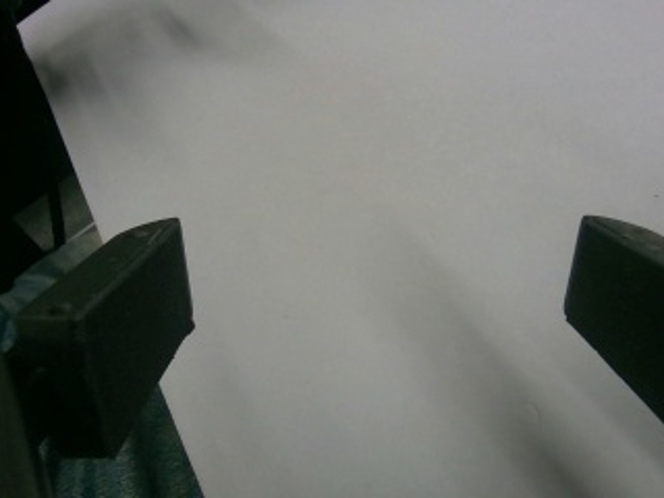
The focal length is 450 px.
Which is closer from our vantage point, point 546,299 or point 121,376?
point 121,376

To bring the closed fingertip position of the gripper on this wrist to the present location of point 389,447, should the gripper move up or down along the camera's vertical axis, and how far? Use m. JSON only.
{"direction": "down", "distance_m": 0.057}

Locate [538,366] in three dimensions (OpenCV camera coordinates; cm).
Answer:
(6.5, 3.7, 14.0)

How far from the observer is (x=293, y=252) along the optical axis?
0.20 meters

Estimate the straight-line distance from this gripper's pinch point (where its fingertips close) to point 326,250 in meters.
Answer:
0.08

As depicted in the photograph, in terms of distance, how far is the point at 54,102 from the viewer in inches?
13.77

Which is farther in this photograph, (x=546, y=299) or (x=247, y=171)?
(x=247, y=171)

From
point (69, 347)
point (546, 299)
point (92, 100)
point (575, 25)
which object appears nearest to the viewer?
point (69, 347)

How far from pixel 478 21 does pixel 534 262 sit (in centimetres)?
14.7

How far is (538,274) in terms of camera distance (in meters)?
0.15

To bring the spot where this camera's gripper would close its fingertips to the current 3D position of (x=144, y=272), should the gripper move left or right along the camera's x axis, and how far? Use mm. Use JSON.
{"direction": "left", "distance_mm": 45}

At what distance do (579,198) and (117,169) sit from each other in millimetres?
251

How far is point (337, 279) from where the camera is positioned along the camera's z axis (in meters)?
0.18

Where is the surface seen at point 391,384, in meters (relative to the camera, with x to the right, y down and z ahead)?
(0.020, 0.046, 0.154)

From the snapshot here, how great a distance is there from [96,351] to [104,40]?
39.2 centimetres

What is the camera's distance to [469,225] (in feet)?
0.57

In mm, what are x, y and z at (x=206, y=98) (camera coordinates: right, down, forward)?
(-78, -94, 283)

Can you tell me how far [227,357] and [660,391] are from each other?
148mm

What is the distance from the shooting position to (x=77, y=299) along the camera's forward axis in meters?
0.07

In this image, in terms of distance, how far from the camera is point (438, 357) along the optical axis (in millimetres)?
153

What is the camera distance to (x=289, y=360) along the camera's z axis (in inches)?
6.78

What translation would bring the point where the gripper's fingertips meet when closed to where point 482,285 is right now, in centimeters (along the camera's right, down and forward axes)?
(4.2, 0.7, 4.8)

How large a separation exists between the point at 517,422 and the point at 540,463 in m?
0.01

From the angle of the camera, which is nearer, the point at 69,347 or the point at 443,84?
the point at 69,347

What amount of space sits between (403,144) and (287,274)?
0.08 meters

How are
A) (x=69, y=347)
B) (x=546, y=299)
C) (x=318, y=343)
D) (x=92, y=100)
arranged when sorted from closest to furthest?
1. (x=69, y=347)
2. (x=546, y=299)
3. (x=318, y=343)
4. (x=92, y=100)

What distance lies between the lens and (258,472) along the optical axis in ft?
0.51
